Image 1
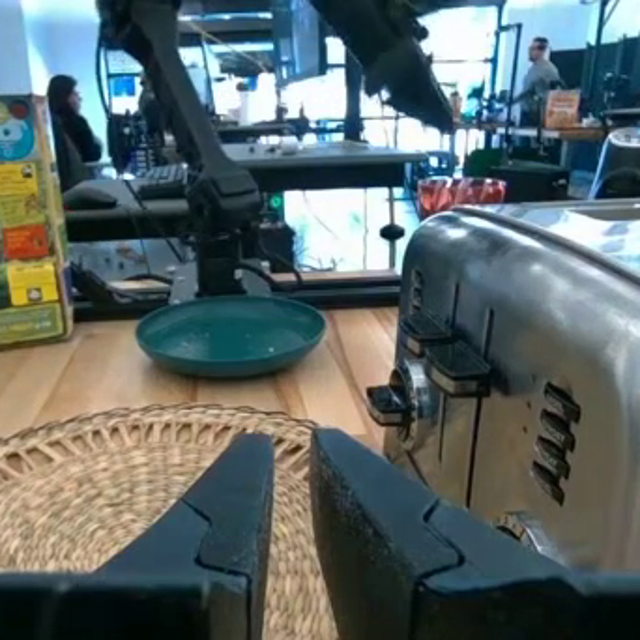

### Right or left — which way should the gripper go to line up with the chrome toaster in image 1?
right

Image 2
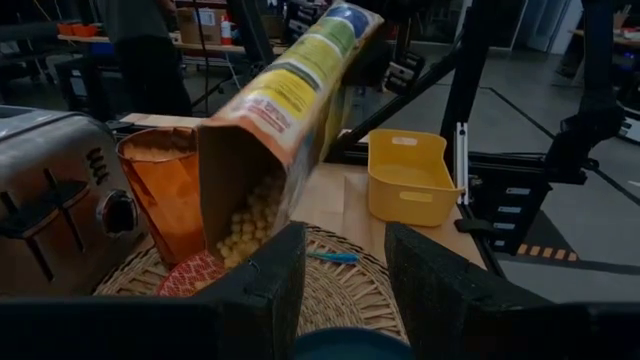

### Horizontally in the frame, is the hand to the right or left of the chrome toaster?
right

